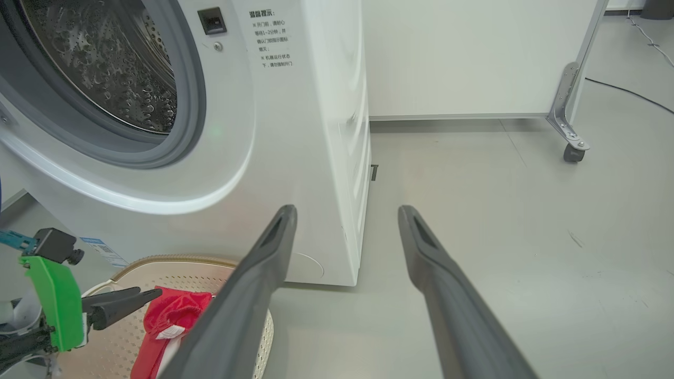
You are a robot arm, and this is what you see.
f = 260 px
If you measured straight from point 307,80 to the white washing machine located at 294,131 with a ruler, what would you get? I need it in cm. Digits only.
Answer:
5.7
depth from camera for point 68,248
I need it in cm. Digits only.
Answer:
24.2
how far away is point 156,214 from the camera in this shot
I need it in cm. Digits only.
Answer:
41.8
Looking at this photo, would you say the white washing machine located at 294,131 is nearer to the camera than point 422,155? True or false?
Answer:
True.
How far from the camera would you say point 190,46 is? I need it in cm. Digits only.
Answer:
26.8
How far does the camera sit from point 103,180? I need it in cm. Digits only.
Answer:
41.8
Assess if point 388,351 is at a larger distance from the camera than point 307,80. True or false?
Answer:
True.
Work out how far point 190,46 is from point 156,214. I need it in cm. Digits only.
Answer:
28.1
